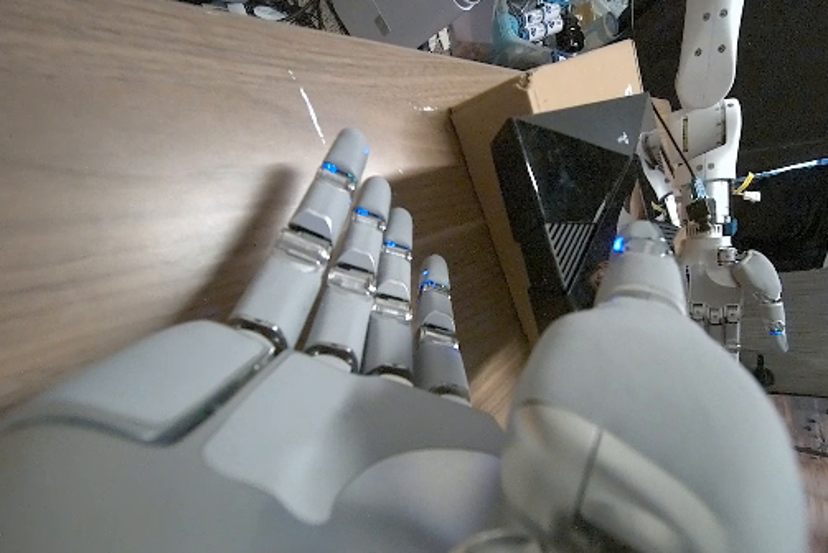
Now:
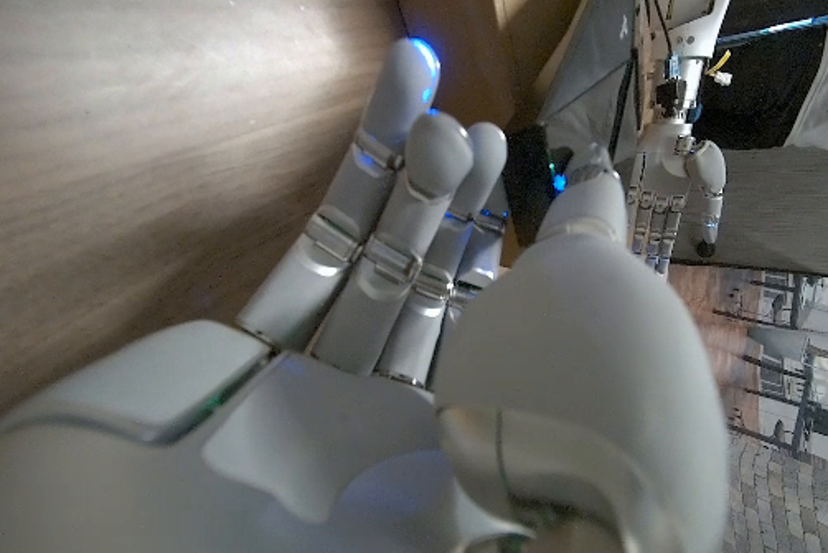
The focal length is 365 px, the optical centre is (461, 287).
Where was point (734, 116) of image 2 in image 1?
[763, 242]
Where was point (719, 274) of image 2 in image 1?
[788, 403]
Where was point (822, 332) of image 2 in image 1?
out of view
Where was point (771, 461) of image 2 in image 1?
out of view
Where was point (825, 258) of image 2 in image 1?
out of view
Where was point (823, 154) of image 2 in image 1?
out of view
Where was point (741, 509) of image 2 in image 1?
out of view
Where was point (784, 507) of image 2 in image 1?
out of view
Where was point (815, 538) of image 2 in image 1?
out of view
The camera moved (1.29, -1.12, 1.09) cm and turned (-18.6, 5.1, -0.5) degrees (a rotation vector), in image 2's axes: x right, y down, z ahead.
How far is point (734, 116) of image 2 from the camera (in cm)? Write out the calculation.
Same point in image 1: (763, 242)
Lens distortion: small, but non-square pixels can throw off triangulation
Depth: about 109.9 cm
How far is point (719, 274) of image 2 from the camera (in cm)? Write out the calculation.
Same point in image 1: (788, 403)
Lens distortion: small, but non-square pixels can throw off triangulation
Depth: about 107.7 cm
